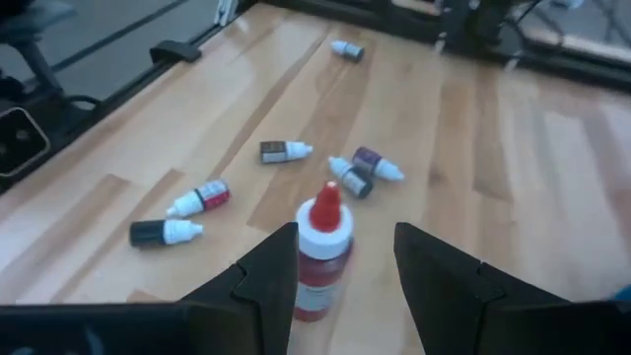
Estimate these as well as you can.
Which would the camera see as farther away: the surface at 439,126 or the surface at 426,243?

The surface at 439,126.

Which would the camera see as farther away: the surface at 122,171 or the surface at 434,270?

The surface at 122,171.

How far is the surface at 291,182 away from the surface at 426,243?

8.1 inches.

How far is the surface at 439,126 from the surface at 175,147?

11.0 inches.

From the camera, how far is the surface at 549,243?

10.7 inches.

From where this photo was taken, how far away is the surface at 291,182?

11.3 inches.

